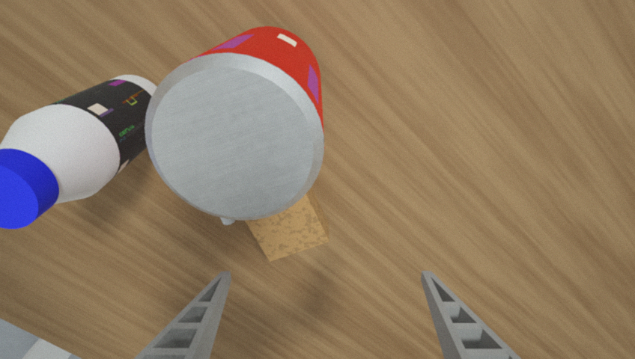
What distance separates the bottle at (x=71, y=147) from the camera? Report lengths in centimetres. 16.0
How far off is the can at (x=240, y=126) from whoever took this picture? Report lengths in centimetres. 12.7
what depth is the box at (x=292, y=228) at
Report lengths in centimetres. 26.0
What's the depth of the spot at pixel (x=538, y=198) in this frame? Report lengths in centimetres. 28.2
Please tell me whether the spot at pixel (x=543, y=81) or the spot at pixel (x=583, y=295) is farther from the camera. spot at pixel (x=583, y=295)
Guess how far the spot at pixel (x=55, y=260) is from the lens. Report lengths in centimetres. 30.8
